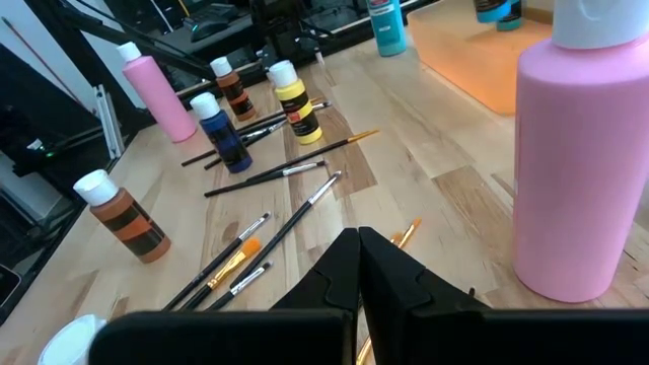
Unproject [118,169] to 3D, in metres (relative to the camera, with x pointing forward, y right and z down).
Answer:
(0.560, -0.367, -0.021)

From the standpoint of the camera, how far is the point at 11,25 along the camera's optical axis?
2.448 meters

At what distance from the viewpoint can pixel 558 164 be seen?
13.6cm

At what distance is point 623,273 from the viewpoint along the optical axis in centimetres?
18.8

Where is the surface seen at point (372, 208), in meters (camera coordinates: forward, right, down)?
(0.293, 0.037, 0.023)

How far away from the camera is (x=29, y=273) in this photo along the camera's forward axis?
385 mm

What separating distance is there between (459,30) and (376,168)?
0.334m

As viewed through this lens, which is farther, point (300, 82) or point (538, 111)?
point (300, 82)

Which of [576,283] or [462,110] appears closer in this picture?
[576,283]

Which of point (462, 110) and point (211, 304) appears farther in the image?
point (462, 110)

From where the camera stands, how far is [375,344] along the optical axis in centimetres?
8.1

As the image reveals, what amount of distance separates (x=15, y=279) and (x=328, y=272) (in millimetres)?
475

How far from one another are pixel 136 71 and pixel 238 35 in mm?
559

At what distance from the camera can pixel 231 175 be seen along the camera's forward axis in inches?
16.49

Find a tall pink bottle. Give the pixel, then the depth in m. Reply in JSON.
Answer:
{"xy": [578, 152], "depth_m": 0.128}

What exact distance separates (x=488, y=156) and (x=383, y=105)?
6.83 inches

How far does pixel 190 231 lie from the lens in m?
0.354

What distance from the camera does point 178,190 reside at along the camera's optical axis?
43.4cm
